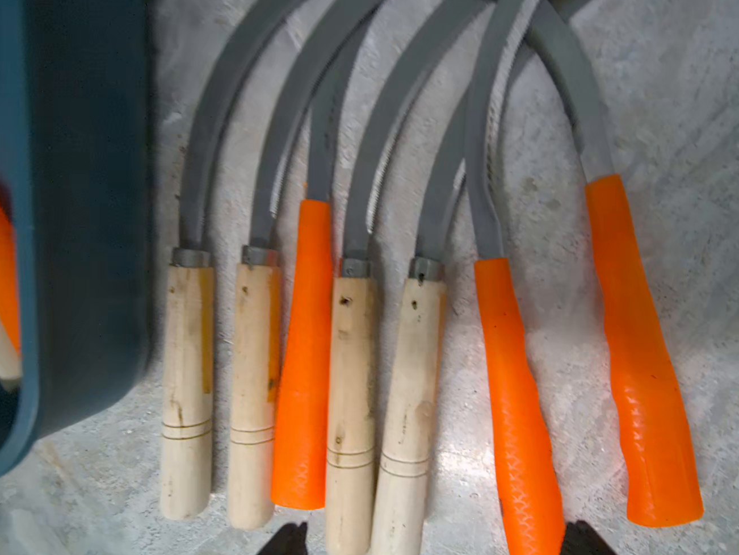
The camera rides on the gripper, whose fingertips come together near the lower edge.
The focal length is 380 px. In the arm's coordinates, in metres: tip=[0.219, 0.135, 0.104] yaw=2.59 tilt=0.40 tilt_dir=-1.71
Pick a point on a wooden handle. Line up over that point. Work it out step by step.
Wooden handle: at (414, 380)
Going straight down, the gripper lands at: (461, 412)
Offset right in the picture ≈ -0.019 m
Offset up in the picture ≈ 0.020 m
Picture right, in the arm's axes = (cos(yaw), sin(yaw)) = (cos(2.59), sin(2.59)) = (-0.852, 0.524)
Picture up, in the arm's axes = (-sin(yaw), cos(yaw)) = (-0.524, -0.852)
Move = offset right × picture right + offset up × picture up = -0.019 × (-0.852, 0.524) + 0.020 × (-0.524, -0.852) = (0.006, -0.027) m
New position = tip + move = (0.219, 0.135) + (0.006, -0.027) = (0.225, 0.108) m
Length of the move = √(0.006² + (-0.027)²) = 0.028 m
Lined up before the move (within 0.02 m)? 0.028 ≥ 0.02, so no
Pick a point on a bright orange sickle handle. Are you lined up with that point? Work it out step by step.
Bright orange sickle handle: at (305, 373)
Going straight down, the gripper lands at: (461, 412)
Offset right in the picture ≈ -0.075 m
Offset up in the picture ≈ 0.019 m
Picture right, in the arm's axes = (cos(yaw), sin(yaw)) = (cos(2.59), sin(2.59)) = (-0.852, 0.524)
Picture up, in the arm's axes = (-sin(yaw), cos(yaw)) = (-0.524, -0.852)
Move = offset right × picture right + offset up × picture up = -0.075 × (-0.852, 0.524) + 0.019 × (-0.524, -0.852) = (0.054, -0.055) m
New position = tip + move = (0.219, 0.135) + (0.054, -0.055) = (0.273, 0.080) m
Length of the move = √(0.054² + (-0.055)²) = 0.077 m
Lined up (within 0.02 m)? 0.077 ≥ 0.02, so no
